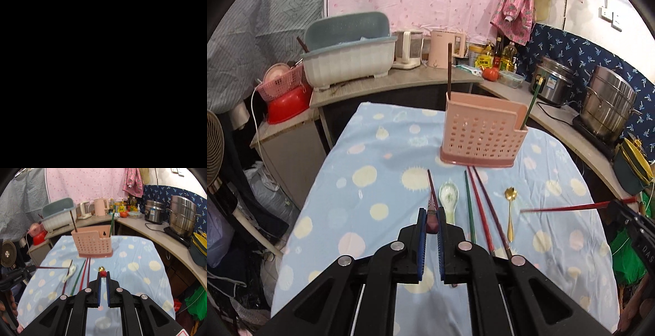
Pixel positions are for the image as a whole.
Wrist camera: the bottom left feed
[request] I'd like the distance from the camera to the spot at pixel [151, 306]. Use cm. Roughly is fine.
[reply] 5 centimeters
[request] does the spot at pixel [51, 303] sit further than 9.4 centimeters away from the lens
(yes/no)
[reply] yes
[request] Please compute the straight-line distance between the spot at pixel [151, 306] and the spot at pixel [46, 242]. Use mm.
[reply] 967 millimeters
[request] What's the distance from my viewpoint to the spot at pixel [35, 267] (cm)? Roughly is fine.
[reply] 18 centimeters
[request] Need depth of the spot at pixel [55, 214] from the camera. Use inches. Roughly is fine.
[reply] 24 inches
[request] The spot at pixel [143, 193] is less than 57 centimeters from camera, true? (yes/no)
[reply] no
